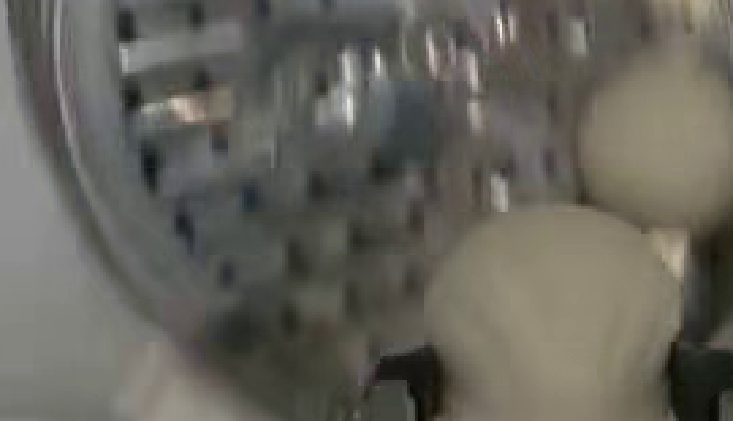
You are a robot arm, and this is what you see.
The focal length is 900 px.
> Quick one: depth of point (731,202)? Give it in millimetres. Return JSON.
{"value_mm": 339}
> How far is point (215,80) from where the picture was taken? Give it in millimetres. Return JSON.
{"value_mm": 338}
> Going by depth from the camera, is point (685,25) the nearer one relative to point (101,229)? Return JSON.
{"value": false}
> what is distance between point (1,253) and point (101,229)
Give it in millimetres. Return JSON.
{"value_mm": 168}
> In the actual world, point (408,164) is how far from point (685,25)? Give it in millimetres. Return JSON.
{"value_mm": 140}
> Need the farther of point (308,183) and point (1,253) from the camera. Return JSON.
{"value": "point (1,253)"}
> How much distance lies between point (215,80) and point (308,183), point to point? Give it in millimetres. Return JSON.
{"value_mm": 50}
